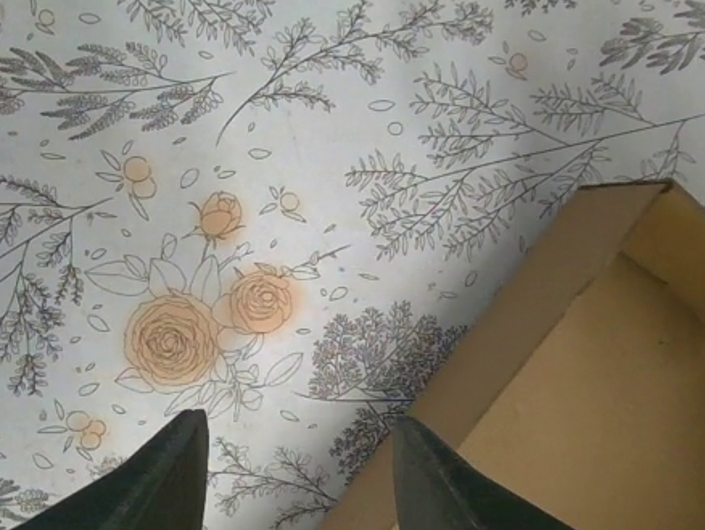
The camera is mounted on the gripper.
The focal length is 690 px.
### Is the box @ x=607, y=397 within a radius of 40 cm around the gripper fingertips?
Yes

